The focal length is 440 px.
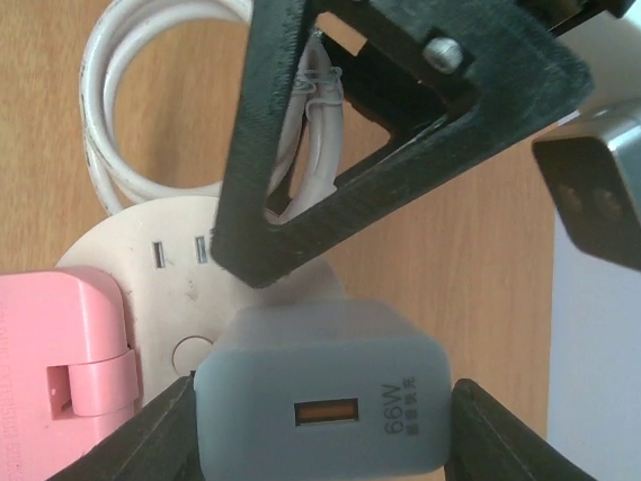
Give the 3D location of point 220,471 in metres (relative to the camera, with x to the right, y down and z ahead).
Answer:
(-0.019, 0.043, 0.082)

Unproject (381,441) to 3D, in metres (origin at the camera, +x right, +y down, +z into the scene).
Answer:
(0.012, 0.038, 0.084)

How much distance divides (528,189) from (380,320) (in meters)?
0.474

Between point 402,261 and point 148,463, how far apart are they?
336 mm

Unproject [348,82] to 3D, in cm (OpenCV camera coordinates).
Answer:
(1.0, -5.6, 15.9)

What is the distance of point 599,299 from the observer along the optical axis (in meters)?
0.505

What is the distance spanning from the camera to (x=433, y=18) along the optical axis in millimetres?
79

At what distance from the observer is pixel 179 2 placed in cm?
15.3

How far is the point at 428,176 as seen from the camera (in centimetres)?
9.1

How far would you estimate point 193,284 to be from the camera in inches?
5.22

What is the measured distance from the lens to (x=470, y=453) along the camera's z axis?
7.6cm

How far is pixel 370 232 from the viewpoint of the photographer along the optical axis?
364 mm

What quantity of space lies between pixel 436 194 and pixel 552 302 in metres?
0.255

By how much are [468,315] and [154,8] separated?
0.382 m

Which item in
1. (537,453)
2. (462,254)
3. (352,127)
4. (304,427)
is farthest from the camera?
(462,254)

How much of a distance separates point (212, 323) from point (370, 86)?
9.7 cm

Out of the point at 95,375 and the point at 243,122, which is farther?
the point at 95,375

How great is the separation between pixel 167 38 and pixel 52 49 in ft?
0.210

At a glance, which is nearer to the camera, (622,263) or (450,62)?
(450,62)

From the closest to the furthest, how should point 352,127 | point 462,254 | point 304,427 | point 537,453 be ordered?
1. point 537,453
2. point 304,427
3. point 352,127
4. point 462,254

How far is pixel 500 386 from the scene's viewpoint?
1.536 ft

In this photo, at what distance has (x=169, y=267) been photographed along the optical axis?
0.132 m

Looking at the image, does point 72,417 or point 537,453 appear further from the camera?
point 72,417
